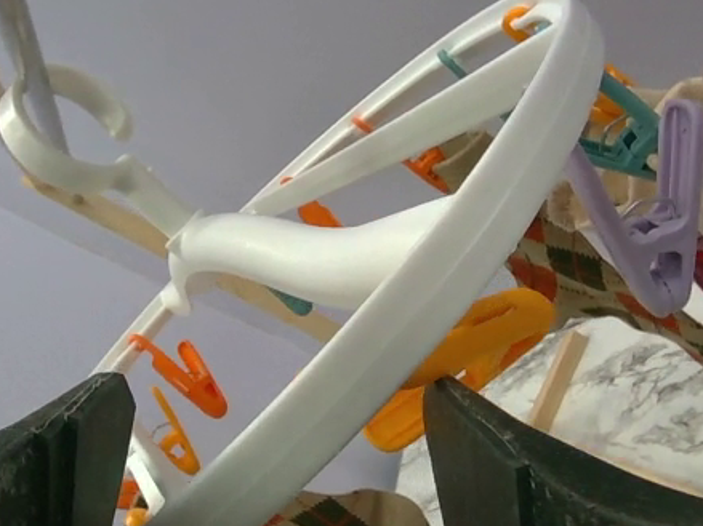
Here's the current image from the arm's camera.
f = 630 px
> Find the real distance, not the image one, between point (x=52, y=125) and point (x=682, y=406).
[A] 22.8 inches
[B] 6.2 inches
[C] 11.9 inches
A
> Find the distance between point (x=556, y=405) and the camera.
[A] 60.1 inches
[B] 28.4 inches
B
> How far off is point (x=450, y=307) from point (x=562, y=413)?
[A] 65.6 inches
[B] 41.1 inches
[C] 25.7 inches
C
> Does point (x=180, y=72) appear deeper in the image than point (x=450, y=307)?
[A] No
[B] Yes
B
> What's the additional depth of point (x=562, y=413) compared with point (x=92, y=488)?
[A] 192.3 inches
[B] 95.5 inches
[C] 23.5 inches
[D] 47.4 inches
C
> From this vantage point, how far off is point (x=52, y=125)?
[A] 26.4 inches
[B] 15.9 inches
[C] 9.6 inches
C
